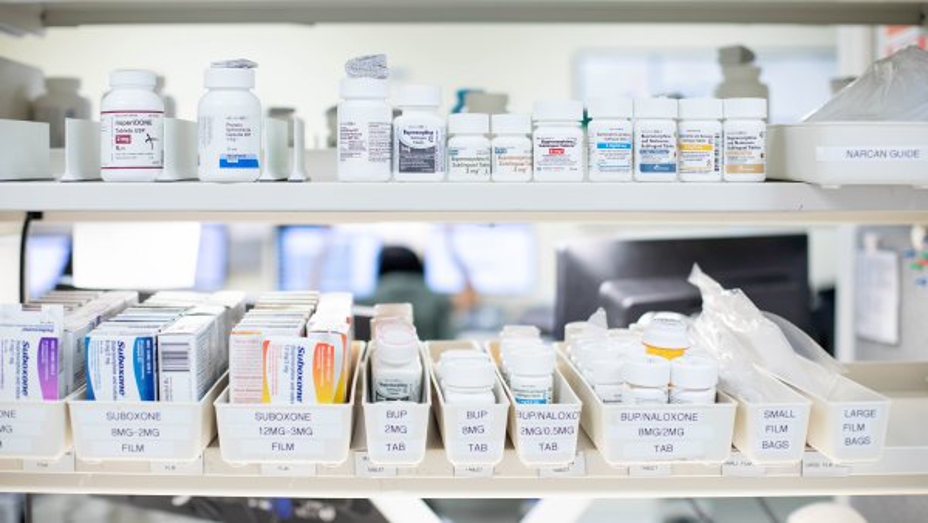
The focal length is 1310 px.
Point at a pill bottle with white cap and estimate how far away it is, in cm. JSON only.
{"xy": [229, 124], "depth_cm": 110.1}
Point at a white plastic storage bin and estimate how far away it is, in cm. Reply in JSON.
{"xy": [653, 427], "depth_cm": 110.9}
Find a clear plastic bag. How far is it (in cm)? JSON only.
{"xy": [757, 344], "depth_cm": 122.0}
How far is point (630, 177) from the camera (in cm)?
113.2
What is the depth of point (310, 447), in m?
1.11
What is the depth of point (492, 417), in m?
1.11
